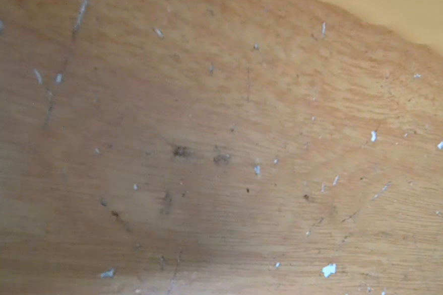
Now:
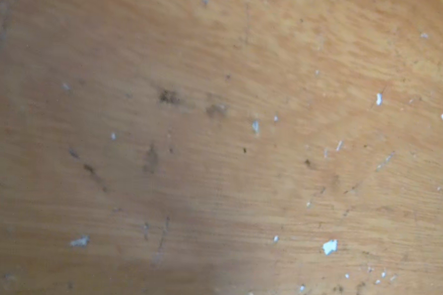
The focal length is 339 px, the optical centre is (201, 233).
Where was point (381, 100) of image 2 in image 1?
[375, 137]
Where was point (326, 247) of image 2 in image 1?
[326, 270]
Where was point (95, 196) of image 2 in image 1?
[120, 236]
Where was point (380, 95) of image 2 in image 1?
[375, 132]
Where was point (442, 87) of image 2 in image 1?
[438, 120]
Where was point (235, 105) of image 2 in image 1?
[239, 153]
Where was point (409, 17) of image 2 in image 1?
[401, 62]
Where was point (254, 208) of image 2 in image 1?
[257, 239]
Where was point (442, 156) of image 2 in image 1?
[440, 182]
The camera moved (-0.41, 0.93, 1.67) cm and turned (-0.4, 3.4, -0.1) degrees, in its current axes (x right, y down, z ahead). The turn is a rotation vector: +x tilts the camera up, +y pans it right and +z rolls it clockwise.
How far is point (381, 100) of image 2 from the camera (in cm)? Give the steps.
Match in image 1: (375, 137)
Lens distortion: small, but non-square pixels can throw off triangulation
Estimated depth ≈ 13.1 cm
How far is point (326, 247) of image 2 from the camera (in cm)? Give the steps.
Match in image 1: (326, 270)
Lens distortion: small
Without the rotation = (326, 270) rotated by (0.4, -3.4, 0.1) degrees = (303, 267)
Shift in x = 303 − 326 = -23 px
Pixels from centre = 303 − 201 = 102 px
Depth = (focal length × move right − pixels from centre × move ahead) / shift = (339 × (-0.41) − 102 × 1.67) / (-23) = (-138.99 − 170.34) / (-23) = -309.33 / (-23) = 13.4 cm
